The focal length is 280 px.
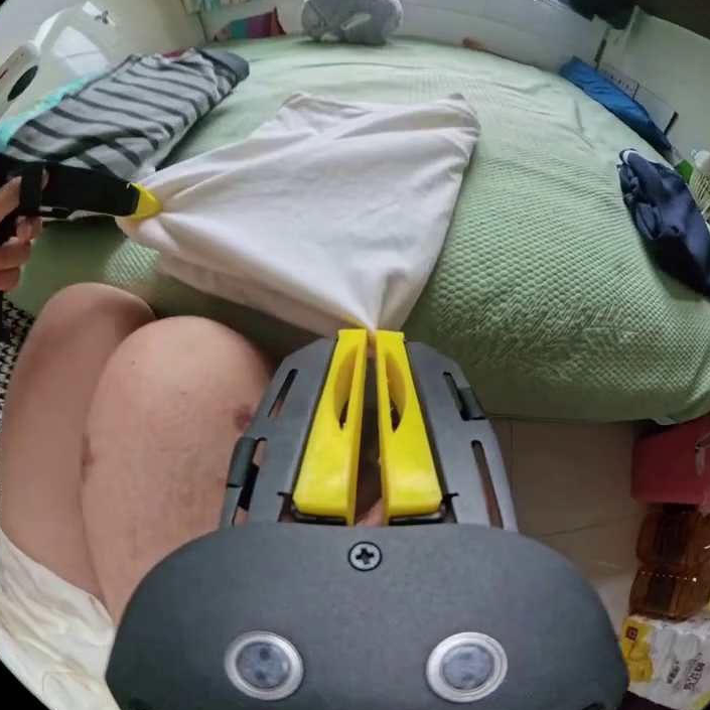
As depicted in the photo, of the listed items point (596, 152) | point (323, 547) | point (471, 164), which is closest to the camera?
point (323, 547)

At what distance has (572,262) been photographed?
0.756ft

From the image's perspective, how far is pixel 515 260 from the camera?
23.4 centimetres

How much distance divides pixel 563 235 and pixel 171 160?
1.933 feet

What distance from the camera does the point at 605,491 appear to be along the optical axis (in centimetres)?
59.1

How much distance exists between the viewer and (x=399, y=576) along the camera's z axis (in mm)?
43

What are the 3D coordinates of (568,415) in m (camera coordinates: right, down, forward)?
(0.254, 0.076, 0.273)

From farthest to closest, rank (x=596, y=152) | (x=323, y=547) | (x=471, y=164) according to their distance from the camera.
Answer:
(x=596, y=152) → (x=471, y=164) → (x=323, y=547)

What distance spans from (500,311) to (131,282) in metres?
0.393

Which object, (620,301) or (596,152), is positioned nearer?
(620,301)

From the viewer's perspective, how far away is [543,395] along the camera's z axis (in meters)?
0.252

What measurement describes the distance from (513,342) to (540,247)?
10.9 cm

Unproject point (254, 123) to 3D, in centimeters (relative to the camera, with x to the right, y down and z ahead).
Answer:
(-18.4, -39.6, 37.2)

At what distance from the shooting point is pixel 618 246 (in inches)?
9.76

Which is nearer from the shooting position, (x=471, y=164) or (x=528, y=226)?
(x=528, y=226)

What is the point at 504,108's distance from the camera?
1.261ft

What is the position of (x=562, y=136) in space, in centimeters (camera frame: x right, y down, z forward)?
(39.3, -42.0, 34.3)

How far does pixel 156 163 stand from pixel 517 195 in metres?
0.498

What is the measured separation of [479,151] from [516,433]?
682mm

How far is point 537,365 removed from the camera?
23.9cm

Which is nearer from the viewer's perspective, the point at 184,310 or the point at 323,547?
the point at 323,547

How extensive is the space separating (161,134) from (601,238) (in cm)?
61.5

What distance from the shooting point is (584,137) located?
372mm
